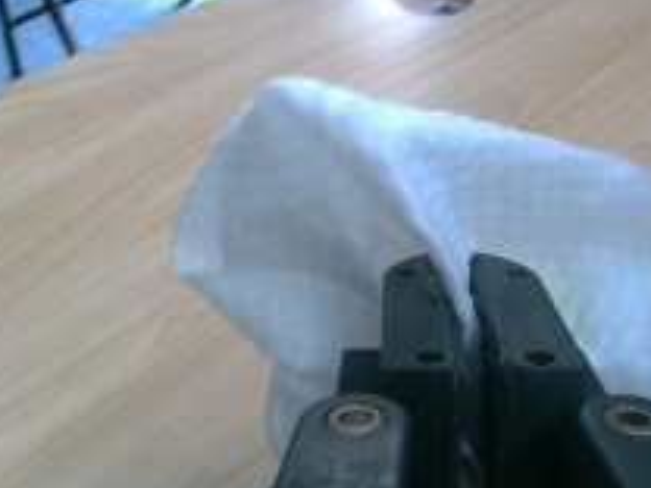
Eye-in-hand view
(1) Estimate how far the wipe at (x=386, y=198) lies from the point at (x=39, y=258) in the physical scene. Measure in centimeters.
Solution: 22.4 cm
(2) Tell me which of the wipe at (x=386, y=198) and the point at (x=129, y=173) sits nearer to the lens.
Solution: The wipe at (x=386, y=198)
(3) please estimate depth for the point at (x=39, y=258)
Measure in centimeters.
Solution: 28.6 cm
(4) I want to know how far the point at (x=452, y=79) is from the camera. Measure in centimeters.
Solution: 35.1 cm
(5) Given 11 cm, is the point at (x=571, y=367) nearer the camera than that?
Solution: Yes
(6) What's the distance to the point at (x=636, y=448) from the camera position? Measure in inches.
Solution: 2.5 in
